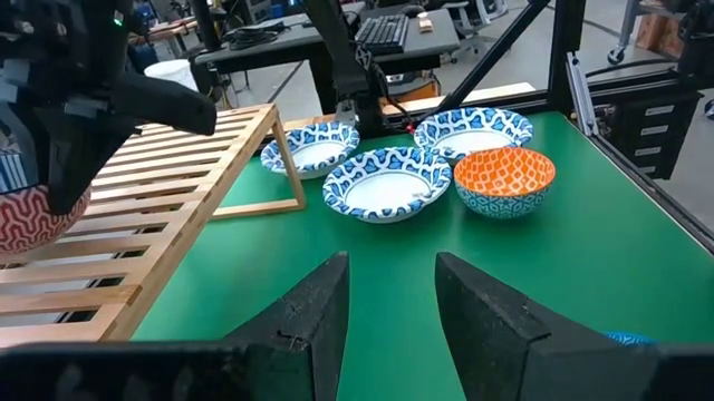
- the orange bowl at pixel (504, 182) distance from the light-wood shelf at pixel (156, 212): 42 cm.
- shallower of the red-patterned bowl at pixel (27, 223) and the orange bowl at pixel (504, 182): The red-patterned bowl.
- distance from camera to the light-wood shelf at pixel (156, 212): 31 cm.
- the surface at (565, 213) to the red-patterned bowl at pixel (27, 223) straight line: 52 cm.
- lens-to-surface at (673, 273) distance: 35 cm.
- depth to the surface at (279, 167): 63 cm.
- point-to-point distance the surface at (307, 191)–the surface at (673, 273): 48 cm.
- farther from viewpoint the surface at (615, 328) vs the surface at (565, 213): The surface at (565, 213).
